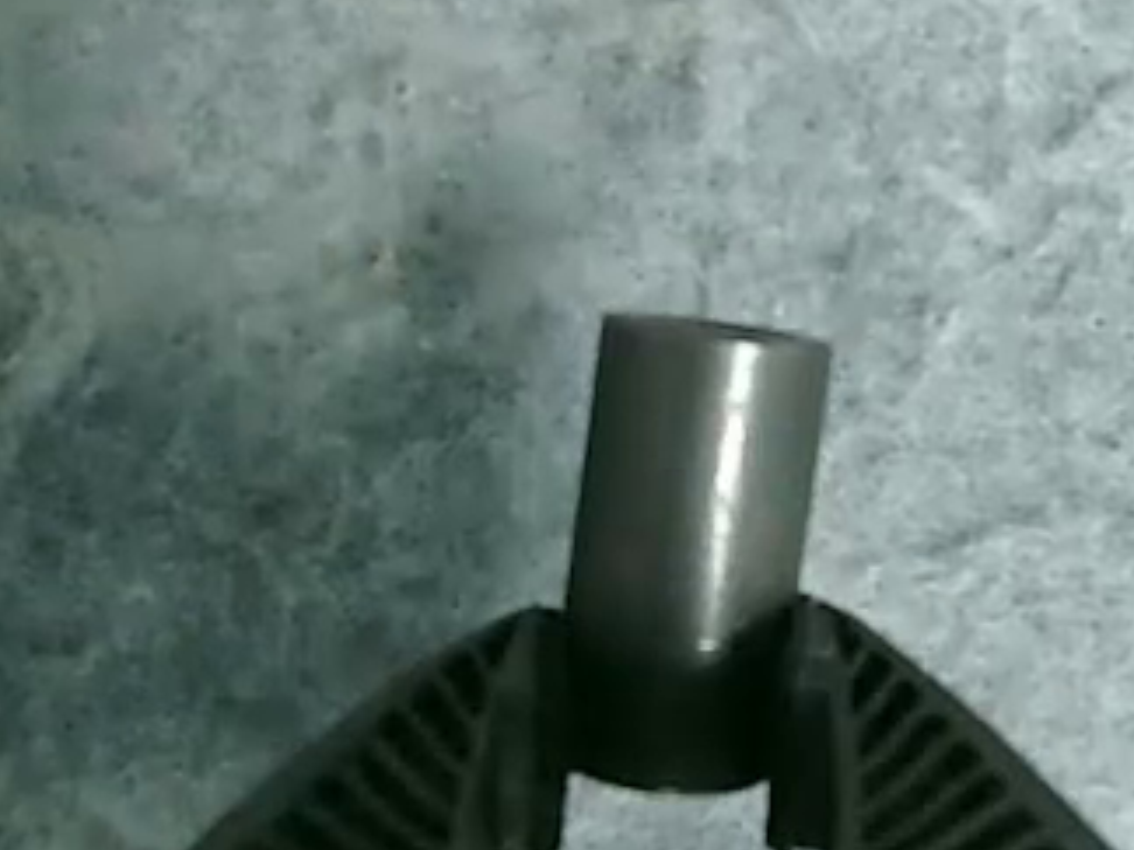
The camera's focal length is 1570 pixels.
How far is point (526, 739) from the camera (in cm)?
11.3
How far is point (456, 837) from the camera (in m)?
0.100
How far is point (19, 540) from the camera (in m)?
0.160
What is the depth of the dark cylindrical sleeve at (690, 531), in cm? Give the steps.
Real size ≈ 3.7 cm
Endpoints: (656, 787), (719, 323)
Apparent size = √((719 - 656)² + (787 - 323)²) = 468 px
Depth = focal length × real size / apparent size = 1570 × 3.7 / 468 = 12.4 cm
